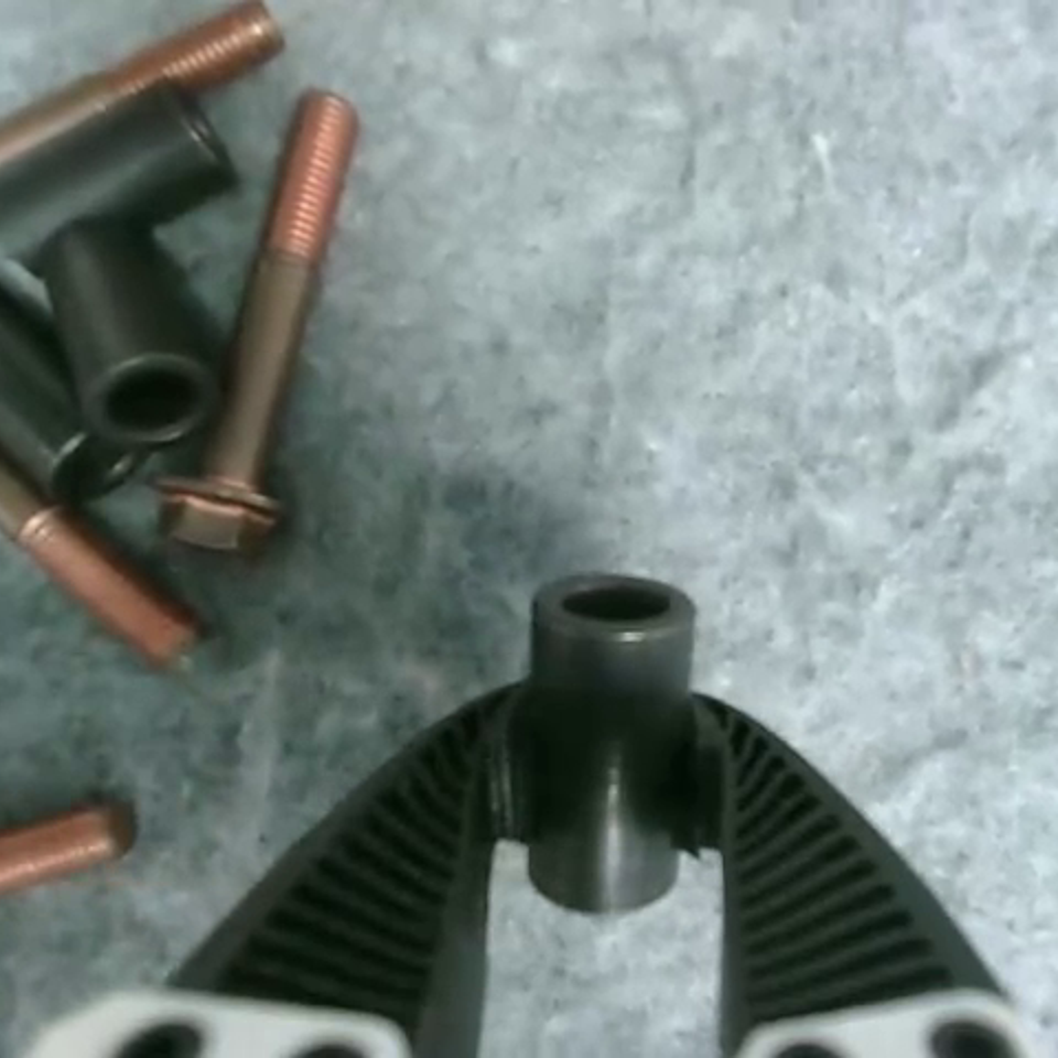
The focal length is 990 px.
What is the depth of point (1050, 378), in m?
0.15
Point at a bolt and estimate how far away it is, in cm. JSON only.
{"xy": [221, 508], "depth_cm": 14.4}
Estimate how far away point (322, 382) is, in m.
0.16
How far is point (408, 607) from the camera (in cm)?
15.3
